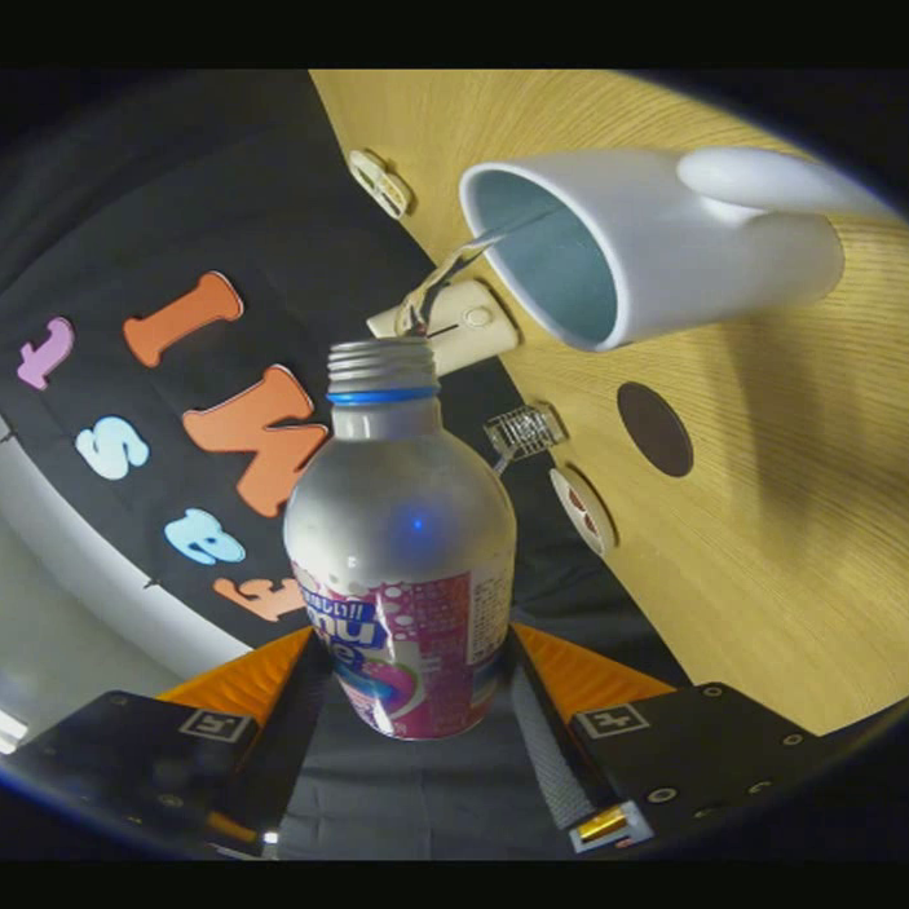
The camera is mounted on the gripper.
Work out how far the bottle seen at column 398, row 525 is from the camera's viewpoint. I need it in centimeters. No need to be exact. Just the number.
10
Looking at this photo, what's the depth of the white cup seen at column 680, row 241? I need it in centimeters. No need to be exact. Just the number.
6
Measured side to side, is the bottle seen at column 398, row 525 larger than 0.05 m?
yes
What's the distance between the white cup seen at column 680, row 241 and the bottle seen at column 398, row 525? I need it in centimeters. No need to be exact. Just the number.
10
